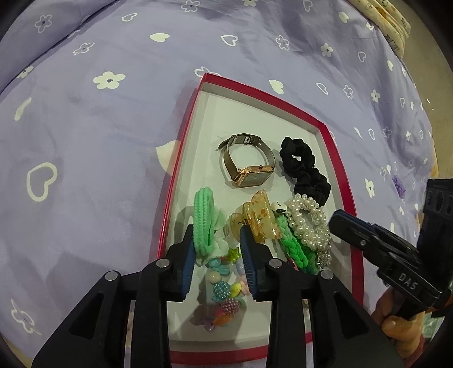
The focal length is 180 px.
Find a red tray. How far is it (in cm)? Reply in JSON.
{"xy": [178, 161], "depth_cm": 12.4}
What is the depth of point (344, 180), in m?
0.195
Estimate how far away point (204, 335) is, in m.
0.094
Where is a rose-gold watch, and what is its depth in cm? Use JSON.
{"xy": [249, 175], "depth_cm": 15.2}
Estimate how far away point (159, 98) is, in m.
0.176
